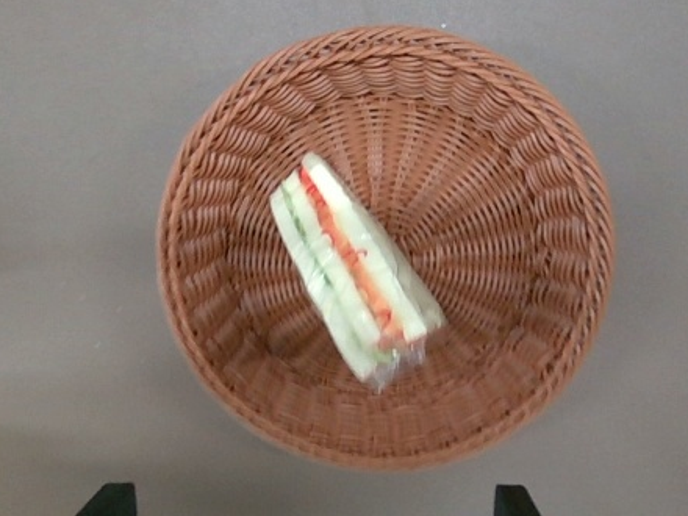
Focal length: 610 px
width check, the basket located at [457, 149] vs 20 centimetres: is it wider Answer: Yes.
